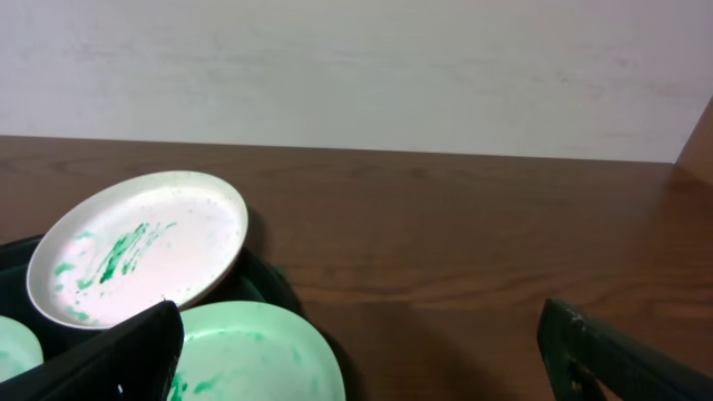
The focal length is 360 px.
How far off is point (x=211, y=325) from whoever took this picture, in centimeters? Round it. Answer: 27
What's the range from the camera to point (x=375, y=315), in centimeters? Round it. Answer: 32
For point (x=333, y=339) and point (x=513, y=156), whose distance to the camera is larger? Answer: point (x=513, y=156)
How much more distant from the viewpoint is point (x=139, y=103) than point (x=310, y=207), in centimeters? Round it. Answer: 13
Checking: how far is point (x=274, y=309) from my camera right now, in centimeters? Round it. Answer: 27
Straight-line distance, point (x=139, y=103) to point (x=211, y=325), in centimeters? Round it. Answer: 49
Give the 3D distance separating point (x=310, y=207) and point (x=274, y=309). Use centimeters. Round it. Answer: 21
